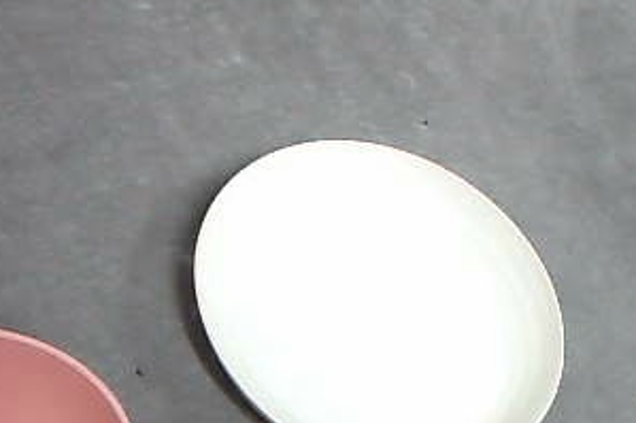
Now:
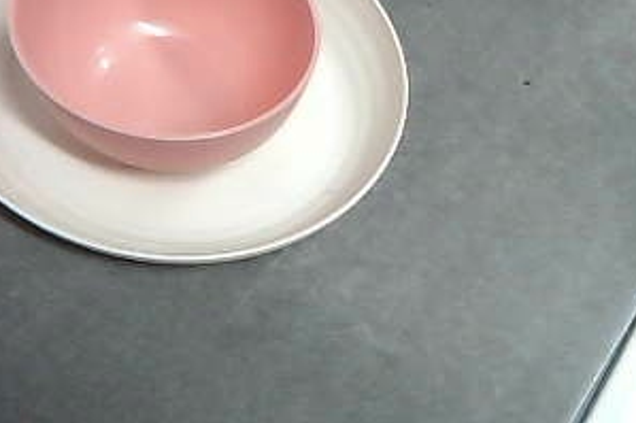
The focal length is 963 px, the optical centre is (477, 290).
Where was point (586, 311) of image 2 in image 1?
out of view
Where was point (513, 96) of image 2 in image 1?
[635, 413]
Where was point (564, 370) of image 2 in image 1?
out of view
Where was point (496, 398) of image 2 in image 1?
out of view
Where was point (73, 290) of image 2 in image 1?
out of view
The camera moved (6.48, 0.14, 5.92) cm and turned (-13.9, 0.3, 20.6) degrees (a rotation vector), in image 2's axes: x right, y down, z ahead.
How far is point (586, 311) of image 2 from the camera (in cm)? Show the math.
In image 1: out of view, so can't triangulate
Depth ≈ 44.3 cm
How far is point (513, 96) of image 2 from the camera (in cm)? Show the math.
In image 1: (635, 413)
Lens distortion: small
Corrected for the turn = (635, 413) rotated by (13.9, -0.3, -20.6) degrees = (622, 120)
Shift in x = 622 - 513 = 109 px
Pixels from centre = 622 - 477 = 145 px
Depth = (focal length * move right - pixels from centre * move ahead) / shift = (963 * 6.48 - 145 * 5.92) / 109 = (6240.24 - 858.4) / 109 = 5381.84 / 109 = 49.4 cm
